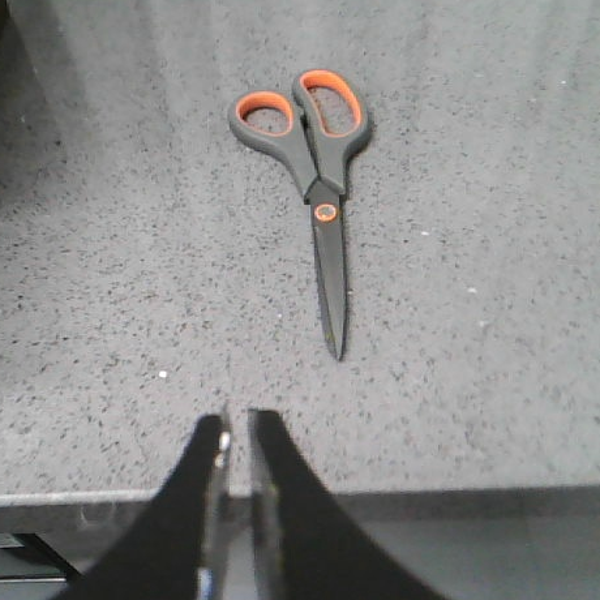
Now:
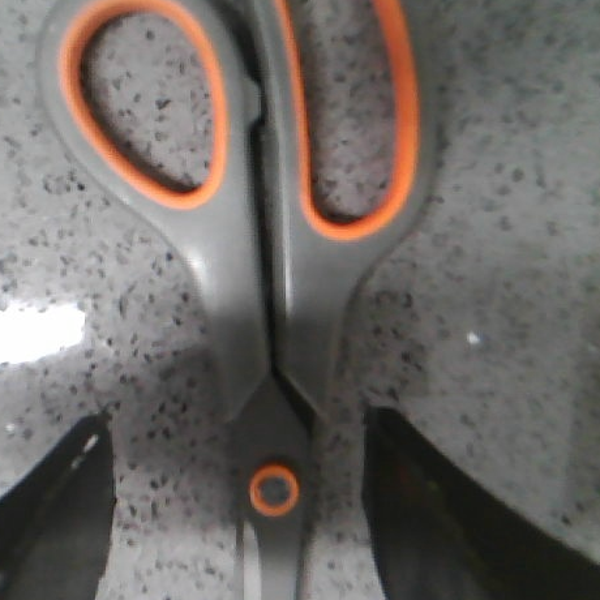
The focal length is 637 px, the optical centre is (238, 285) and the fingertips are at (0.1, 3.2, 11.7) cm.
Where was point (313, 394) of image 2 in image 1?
[337, 184]
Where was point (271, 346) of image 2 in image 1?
[317, 173]
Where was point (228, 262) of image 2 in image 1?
[297, 149]
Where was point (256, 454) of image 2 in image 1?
[316, 201]
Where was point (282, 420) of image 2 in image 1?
[325, 189]
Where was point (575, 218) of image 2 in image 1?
[435, 137]
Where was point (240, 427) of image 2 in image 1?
[308, 193]
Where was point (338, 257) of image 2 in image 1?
[337, 142]
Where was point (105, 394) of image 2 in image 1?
[252, 205]
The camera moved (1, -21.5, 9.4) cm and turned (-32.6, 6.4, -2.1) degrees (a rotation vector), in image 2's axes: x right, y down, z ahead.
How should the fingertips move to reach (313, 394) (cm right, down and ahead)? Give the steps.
Same point in image 1: (337, 184)
Lens distortion: small
Corrected for the turn = (337, 184) rotated by (32.6, -6.4, 2.1) degrees = (295, -272)
Shift in y = -272 − 394 = -666 px
Pixels from centre = -272 − 285 = -557 px
Depth = (focal length × move down − pixels from centre × move ahead) ÷ shift = (637 × (-21.5) − (-557) × 9.4) ÷ (-666) = (-13695.5 − (-5235.8)) ÷ (-666) = -8459.7 ÷ (-666) = 12.7 cm
Right of the camera = (x − centre x) × depth ÷ focal length = (313 − 238) × 12.7 ÷ 637 = 1.5 cm
Down from the camera = (y − centre y) × depth ÷ focal length = (394 − 285) × 12.7 ÷ 637 = 2.2 cm
From the fingertips = (right, down, depth) − fingertips = (1.5, 2.2, 12.7) − (0.1, 3.2, 11.7) = (1.4, -1.0, 1.0) cm
Between the fingers? maybe
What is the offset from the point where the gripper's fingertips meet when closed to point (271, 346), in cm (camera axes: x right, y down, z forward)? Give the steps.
Same point in image 1: (317, 173)
Lens distortion: small
Corrected for the turn = (317, 173) rotated by (32.6, -6.4, 2.1) degrees = (271, -293)
Shift in y = -293 − 346 = -639 px
Pixels from centre = -293 − 285 = -578 px
Depth = (focal length × move down − pixels from centre × move ahead) ÷ shift = (637 × (-21.5) − (-578) × 9.4) ÷ (-639) = (-13695.5 − (-5433.2)) ÷ (-639) = -8262.3 ÷ (-639) = 12.9 cm
Right of the camera = (x − centre x) × depth ÷ focal length = (271 − 238) × 12.9 ÷ 637 = 0.7 cm
Down from the camera = (y − centre y) × depth ÷ focal length = (346 − 285) × 12.9 ÷ 637 = 1.2 cm
From the fingertips = (right, down, depth) − fingertips = (0.7, 1.2, 12.9) − (0.1, 3.2, 11.7) = (0.6, -2.0, 1.2) cm
Between the fingers? no
